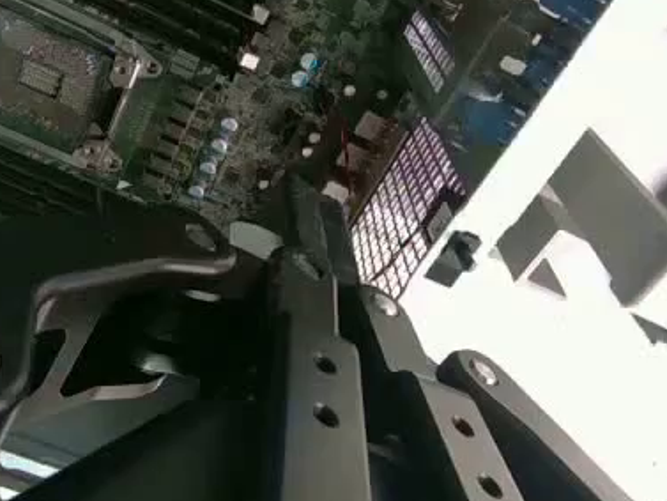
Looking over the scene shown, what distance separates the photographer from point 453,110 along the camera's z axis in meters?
0.238

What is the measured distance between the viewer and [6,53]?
0.319 meters

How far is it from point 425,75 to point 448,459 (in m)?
0.206

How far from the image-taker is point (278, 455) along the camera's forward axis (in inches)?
2.82

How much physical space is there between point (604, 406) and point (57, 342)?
0.464 meters

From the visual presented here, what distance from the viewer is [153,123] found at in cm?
34.6

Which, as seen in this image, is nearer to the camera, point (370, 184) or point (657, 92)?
point (370, 184)

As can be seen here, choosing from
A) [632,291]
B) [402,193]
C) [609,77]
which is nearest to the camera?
[609,77]

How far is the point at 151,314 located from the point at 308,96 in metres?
0.253

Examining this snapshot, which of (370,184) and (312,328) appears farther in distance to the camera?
(370,184)

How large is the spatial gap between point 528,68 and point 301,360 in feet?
0.547

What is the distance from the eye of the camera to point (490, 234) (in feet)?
0.707

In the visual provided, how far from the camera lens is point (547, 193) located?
39.4cm

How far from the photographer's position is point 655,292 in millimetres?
259

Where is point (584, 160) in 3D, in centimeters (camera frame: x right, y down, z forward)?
(11.6, -4.2, 34.0)

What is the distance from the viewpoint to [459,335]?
451mm

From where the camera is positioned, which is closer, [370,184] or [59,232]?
[59,232]

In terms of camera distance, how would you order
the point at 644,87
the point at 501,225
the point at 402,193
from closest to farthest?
the point at 501,225 < the point at 402,193 < the point at 644,87

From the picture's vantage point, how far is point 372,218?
321mm

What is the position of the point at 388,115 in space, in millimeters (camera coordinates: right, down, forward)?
(26, -65, 342)

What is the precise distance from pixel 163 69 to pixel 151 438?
0.285 metres

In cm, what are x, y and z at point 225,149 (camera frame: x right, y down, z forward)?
(-5.5, -5.1, 34.9)

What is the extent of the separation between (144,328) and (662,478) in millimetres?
526
